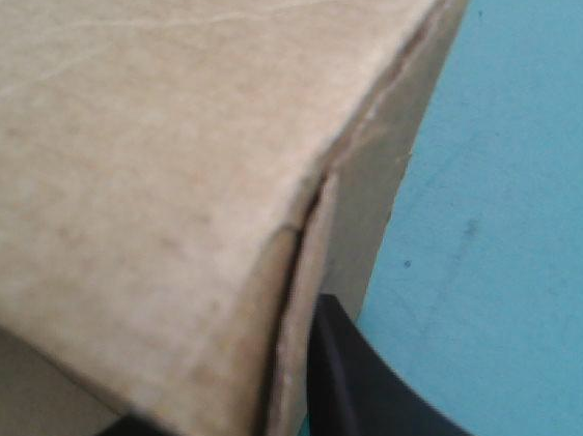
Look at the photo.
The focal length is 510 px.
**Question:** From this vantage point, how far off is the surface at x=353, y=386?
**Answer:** In this image, the depth of the surface at x=353, y=386 is roughly 8.2 cm.

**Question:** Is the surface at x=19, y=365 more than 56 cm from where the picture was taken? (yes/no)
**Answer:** no

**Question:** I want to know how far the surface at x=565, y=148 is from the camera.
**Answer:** The estimated depth of the surface at x=565, y=148 from the camera is 28.0 cm.

